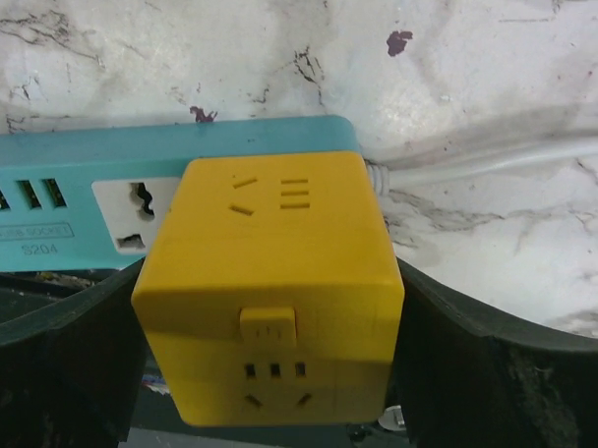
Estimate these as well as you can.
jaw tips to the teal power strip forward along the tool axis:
1.5 cm.
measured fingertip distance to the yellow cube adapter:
6.7 cm.
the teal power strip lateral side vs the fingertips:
Left.
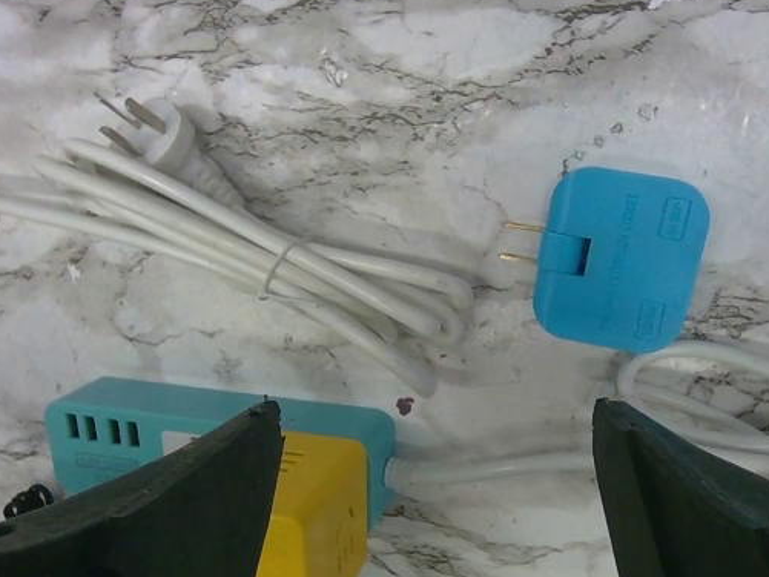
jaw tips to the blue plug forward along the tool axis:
8.7 cm.
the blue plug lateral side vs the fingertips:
Right.
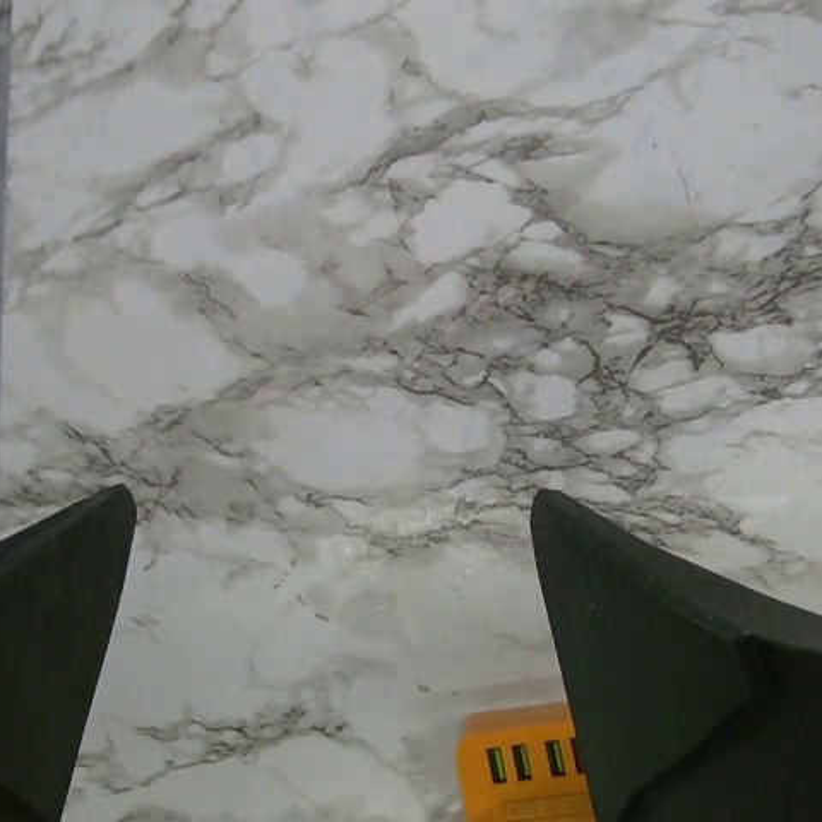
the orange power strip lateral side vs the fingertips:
Right.
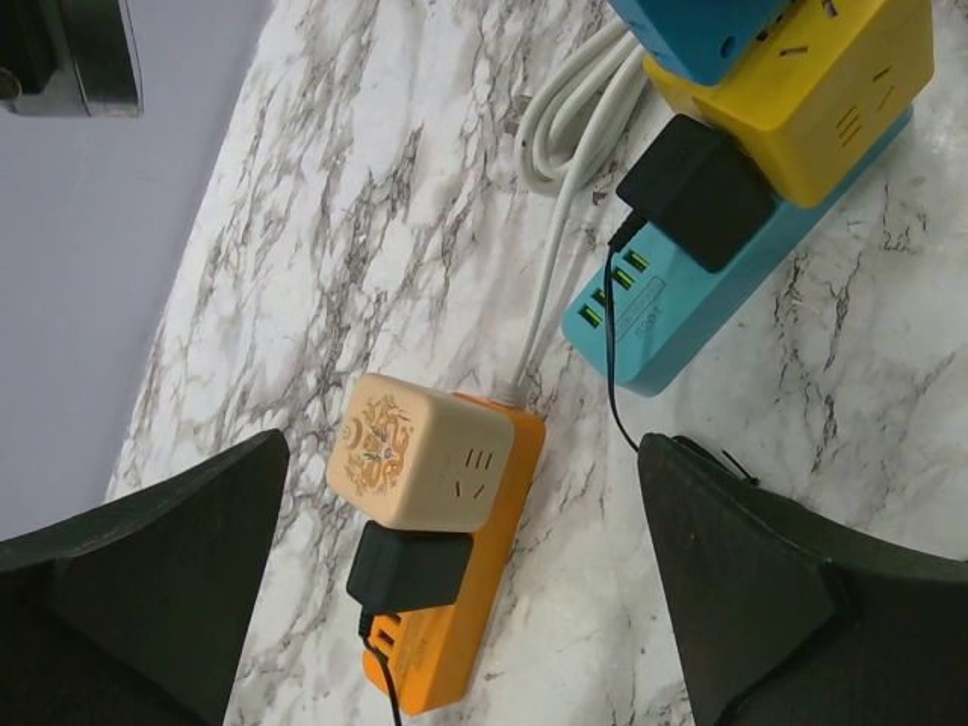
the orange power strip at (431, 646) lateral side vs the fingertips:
Left.
